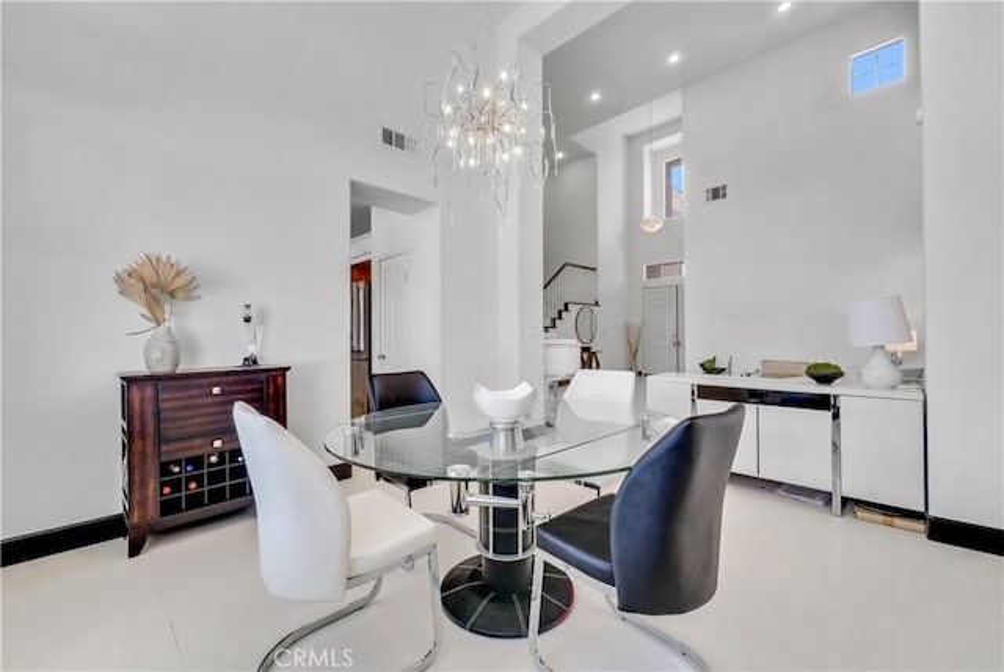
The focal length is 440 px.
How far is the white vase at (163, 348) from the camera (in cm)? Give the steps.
Opposite edges: (162, 324), (162, 373)
True size ≈ 28.7 cm
Apparent size = 373 - 324 = 49 px
Distance = focal length * true size / apparent size = 440 * 28.7 / 49 = 257.7 cm
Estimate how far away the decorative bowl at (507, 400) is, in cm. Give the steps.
Opposite edges: (472, 397), (535, 392)
True size ≈ 26.8 cm
Apparent size = sqrt((535 - 472)^2 + (397 - 392)^2) = 63 px
Distance = focal length * true size / apparent size = 440 * 26.8 / 63 = 187.2 cm
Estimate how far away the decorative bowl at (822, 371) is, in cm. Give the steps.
Opposite edges: (804, 372), (844, 373)
True size ≈ 27.9 cm
Apparent size = sqrt((844 - 804)^2 + (373 - 372)^2) = 40 px
Distance = focal length * true size / apparent size = 440 * 27.9 / 40 = 306.9 cm
